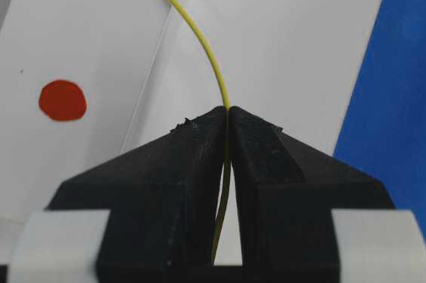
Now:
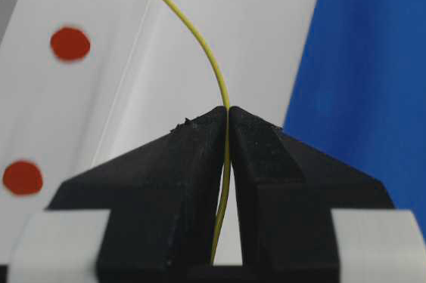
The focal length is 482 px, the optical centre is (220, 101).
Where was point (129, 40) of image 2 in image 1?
out of view
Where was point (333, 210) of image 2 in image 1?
on the gripper
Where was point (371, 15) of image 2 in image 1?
out of view
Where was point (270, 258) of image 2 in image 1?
on the gripper
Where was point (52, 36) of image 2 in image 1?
out of view
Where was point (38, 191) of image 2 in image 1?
[79, 118]
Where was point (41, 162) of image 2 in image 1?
[83, 85]
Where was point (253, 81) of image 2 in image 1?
out of view
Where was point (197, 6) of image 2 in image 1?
out of view
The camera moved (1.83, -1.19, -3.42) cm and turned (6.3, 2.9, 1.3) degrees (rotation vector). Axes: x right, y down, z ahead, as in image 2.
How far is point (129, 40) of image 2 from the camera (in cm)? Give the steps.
In image 1: out of view, so can't triangulate
Depth by eye ~ 21.8 cm
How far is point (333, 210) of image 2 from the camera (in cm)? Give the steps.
In image 1: it moves with the camera, so can't triangulate
Depth by eye ~ 7.1 cm
